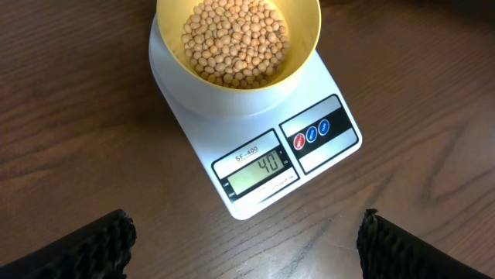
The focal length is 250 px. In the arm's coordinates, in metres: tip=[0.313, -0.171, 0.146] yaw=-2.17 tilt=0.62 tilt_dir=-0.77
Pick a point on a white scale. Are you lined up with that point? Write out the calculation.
White scale: pixel (265, 151)
Spot straight below the gripper: (230, 200)
Offset right in the image ≈ 0.032 m
Offset up in the image ≈ 0.045 m
Image right, in the arm's axes = (cos(yaw), sin(yaw)) = (cos(-2.17), sin(-2.17)) = (-0.564, -0.826)
Image up, in the arm's axes = (-sin(yaw), cos(yaw)) = (0.826, -0.564)
Move = offset right · image right + offset up · image up = 0.032 · (-0.564, -0.826) + 0.045 · (0.826, -0.564) = (0.019, -0.052) m
Goal = tip + move = (0.313, -0.171) + (0.019, -0.052) = (0.332, -0.223) m
Length of the move = √(0.019² + (-0.052)²) = 0.055 m
Lined up (within 0.02 m)? 0.055 ≥ 0.02, so no
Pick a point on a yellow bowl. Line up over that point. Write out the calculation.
Yellow bowl: pixel (299, 12)
Spot straight below the gripper: (230, 200)
Offset right in the image ≈ 0.052 m
Offset up in the image ≈ 0.155 m
Image right, in the arm's axes = (cos(yaw), sin(yaw)) = (cos(-2.17), sin(-2.17)) = (-0.564, -0.826)
Image up, in the arm's axes = (-sin(yaw), cos(yaw)) = (0.826, -0.564)
Move = offset right · image right + offset up · image up = 0.052 · (-0.564, -0.826) + 0.155 · (0.826, -0.564) = (0.099, -0.130) m
Goal = tip + move = (0.313, -0.171) + (0.099, -0.130) = (0.412, -0.301) m
Length of the move = √(0.099² + (-0.130)²) = 0.163 m
Already lined up (within 0.02 m)? 0.163 ≥ 0.02, so no
